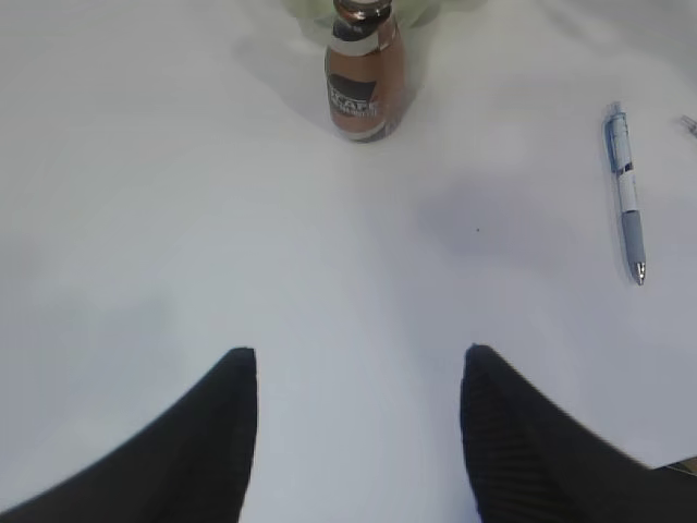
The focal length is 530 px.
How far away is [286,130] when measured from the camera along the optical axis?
1.463ft

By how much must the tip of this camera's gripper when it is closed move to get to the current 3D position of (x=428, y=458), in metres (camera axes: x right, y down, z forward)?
(0.052, 0.116, 0.253)

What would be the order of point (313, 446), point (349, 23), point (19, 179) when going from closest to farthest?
1. point (349, 23)
2. point (313, 446)
3. point (19, 179)

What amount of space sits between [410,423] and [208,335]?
0.160 meters

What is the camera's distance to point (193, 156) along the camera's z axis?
1.449 ft

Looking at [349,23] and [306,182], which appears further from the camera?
[306,182]

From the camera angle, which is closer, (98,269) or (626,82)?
(98,269)

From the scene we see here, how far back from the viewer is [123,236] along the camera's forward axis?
1.391 feet

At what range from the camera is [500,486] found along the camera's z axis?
3.76 inches

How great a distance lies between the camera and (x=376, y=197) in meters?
0.427

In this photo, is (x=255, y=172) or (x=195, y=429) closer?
(x=195, y=429)

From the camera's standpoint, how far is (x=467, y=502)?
14.35 inches

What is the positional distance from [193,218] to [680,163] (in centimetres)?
38.8

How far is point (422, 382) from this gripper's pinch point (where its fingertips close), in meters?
0.279

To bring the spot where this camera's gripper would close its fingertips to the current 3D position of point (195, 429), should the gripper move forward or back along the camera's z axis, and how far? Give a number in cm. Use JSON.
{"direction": "back", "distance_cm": 3.7}

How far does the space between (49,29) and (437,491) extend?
49.8 cm

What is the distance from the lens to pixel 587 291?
1.318 feet

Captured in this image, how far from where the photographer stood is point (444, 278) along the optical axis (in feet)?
1.338

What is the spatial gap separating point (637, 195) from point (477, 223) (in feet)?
0.416

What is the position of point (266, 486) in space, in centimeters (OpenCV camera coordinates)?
(-5.7, 16.7, 37.1)

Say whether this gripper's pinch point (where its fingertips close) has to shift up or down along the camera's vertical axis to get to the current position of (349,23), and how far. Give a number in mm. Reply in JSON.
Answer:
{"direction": "up", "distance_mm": 162}

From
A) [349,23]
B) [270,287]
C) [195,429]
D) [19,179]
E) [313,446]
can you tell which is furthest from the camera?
[19,179]

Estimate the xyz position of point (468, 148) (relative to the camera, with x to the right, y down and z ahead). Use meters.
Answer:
(0.097, -0.078, 0.437)

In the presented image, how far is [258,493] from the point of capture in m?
0.370

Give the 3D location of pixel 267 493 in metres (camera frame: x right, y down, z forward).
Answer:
(-0.056, 0.170, 0.370)

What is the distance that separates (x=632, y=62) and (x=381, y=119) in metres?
0.227

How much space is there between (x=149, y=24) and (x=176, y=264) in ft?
0.731
